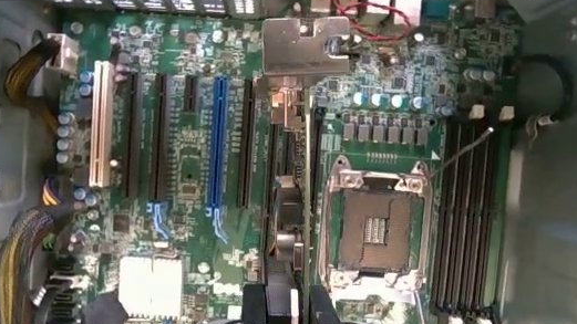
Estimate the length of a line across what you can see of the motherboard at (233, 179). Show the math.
Real size ≈ 31.3 cm
Opposite edges: (60, 186), (506, 168)
Size in the image = √((506 - 60)² + (186 - 168)²) = 446 px
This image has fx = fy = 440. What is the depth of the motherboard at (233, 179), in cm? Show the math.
Depth = focal length · real size / size in the image = 440 · 31.3 / 446 = 30.9 cm
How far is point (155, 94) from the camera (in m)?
0.30
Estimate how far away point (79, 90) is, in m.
0.31
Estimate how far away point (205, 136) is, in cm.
30.9
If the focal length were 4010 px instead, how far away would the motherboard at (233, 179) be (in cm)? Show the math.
Depth = focal length · real size / size in the image = 4010 · 31.3 / 446 = 281.4 cm
